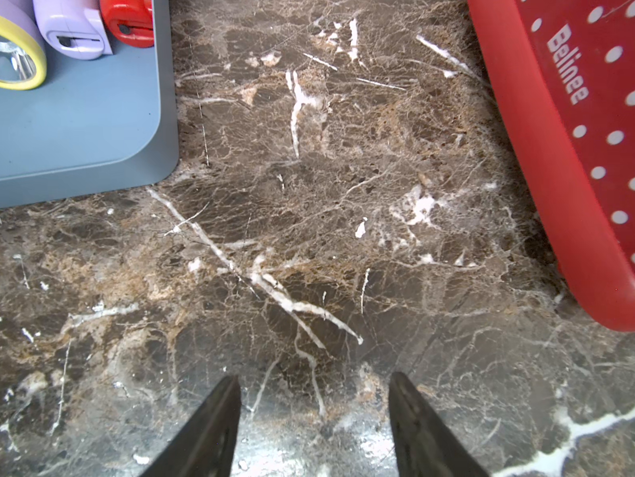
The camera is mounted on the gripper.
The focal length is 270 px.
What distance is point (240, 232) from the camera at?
approximately 18.1 cm
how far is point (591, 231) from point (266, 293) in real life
approximately 19.0 cm
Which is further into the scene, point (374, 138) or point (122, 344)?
point (374, 138)
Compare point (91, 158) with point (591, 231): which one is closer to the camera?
point (591, 231)
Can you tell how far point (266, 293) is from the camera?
approximately 17.4 cm
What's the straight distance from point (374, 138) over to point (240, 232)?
approximately 11.9 cm
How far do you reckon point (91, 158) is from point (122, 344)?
approximately 12.2 cm
